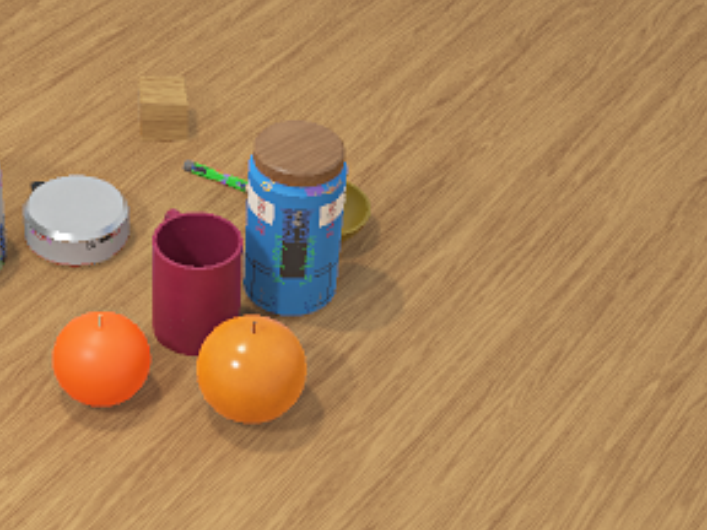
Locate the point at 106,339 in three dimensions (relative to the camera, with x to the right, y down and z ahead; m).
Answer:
(-0.178, 0.054, 1.139)

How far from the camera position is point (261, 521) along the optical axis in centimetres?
110.4

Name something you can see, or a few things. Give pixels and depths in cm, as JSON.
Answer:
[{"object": "cube", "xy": [163, 109], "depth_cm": 140.9}, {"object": "can", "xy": [74, 222], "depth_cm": 128.1}, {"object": "jar", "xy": [293, 217], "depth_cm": 119.4}, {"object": "mug", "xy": [195, 290], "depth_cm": 118.0}]

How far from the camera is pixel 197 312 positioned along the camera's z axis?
3.920 feet

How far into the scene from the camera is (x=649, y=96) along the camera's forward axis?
1554 millimetres

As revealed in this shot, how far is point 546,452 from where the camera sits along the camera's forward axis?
1176 mm

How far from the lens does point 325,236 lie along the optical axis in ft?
3.997

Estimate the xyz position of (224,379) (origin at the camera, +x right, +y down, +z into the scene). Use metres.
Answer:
(-0.092, 0.082, 1.129)

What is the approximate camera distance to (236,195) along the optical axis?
138.1 cm

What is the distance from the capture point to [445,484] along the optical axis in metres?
1.144

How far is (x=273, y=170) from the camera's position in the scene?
3.857 feet
